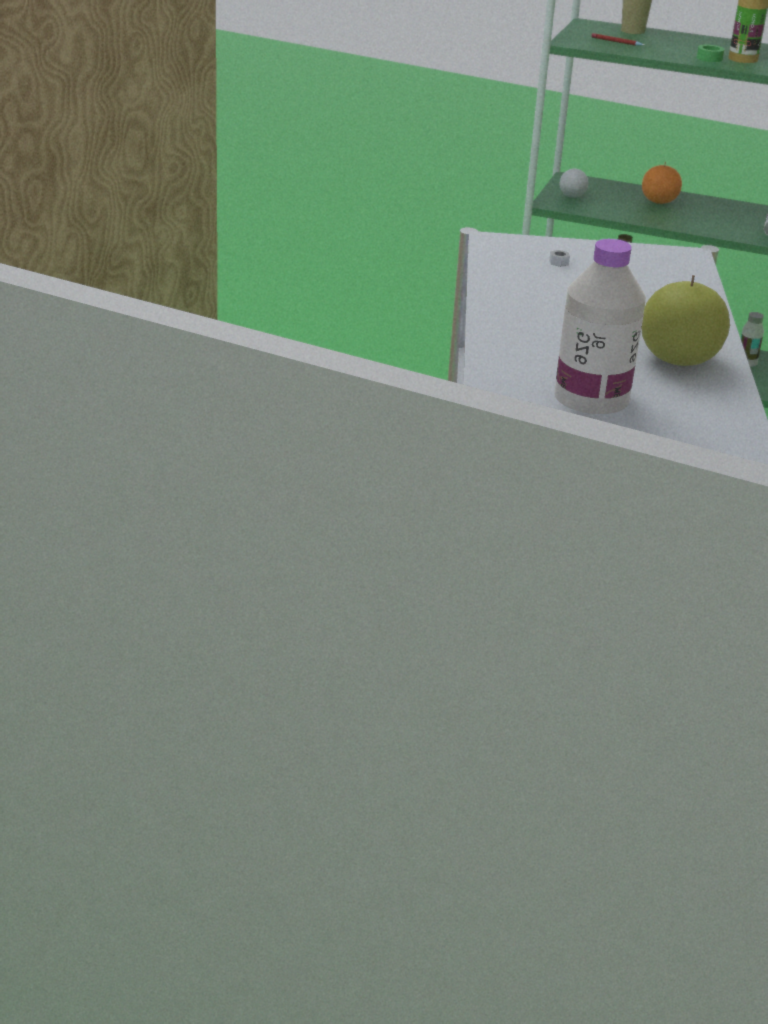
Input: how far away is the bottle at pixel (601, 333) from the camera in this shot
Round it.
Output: 1.2 meters
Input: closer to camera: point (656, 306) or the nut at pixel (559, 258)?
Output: point (656, 306)
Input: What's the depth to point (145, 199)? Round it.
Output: 1.8 meters
